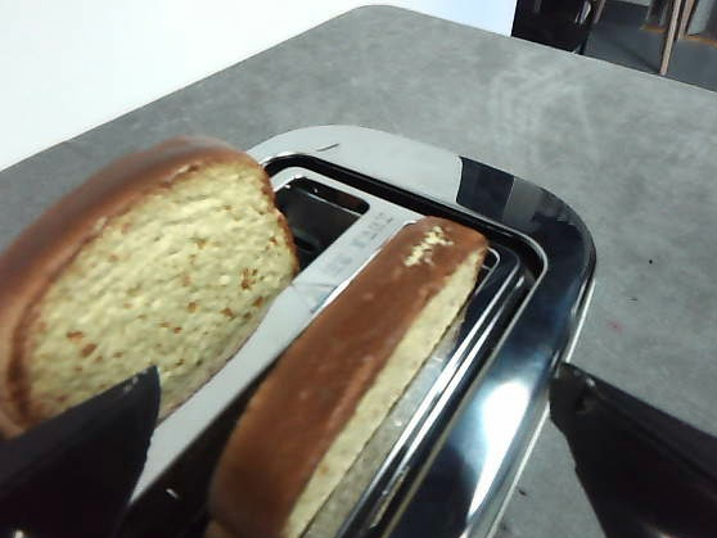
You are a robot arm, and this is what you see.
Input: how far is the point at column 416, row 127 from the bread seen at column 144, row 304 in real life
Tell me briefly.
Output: ~20.3 inches
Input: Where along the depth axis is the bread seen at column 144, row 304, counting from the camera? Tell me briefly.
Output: 6.5 inches, roughly.
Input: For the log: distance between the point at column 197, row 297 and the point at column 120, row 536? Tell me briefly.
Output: Close to 2.8 inches.
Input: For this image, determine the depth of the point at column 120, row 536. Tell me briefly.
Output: I'd say 5.2 inches.
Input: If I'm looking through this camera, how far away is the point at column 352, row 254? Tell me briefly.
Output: 8.0 inches.
